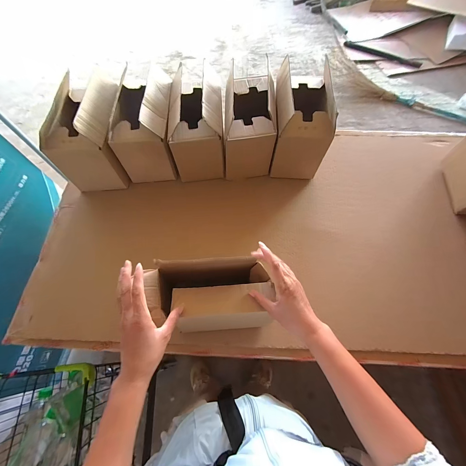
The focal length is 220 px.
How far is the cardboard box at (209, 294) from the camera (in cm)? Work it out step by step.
Opposite edges: (146, 297), (275, 292)
Physical span ≈ 26.0 cm
Apparent span = √((275 - 146)² + (297 - 292)²) = 129 px
Depth = focal length · physical span / apparent span = 220 · 26.0 / 129 = 44.3 cm
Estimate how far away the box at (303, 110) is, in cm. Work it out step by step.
Opposite edges: (286, 55), (278, 178)
Physical span ≈ 33.9 cm
Apparent span = √((286 - 278)² + (178 - 55)²) = 123 px
Depth = focal length · physical span / apparent span = 220 · 33.9 / 123 = 60.6 cm
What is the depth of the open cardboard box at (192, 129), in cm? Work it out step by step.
Opposite edges: (204, 61), (208, 180)
Physical span ≈ 33.3 cm
Apparent span = √((208 - 204)² + (180 - 61)²) = 119 px
Depth = focal length · physical span / apparent span = 220 · 33.3 / 119 = 61.6 cm
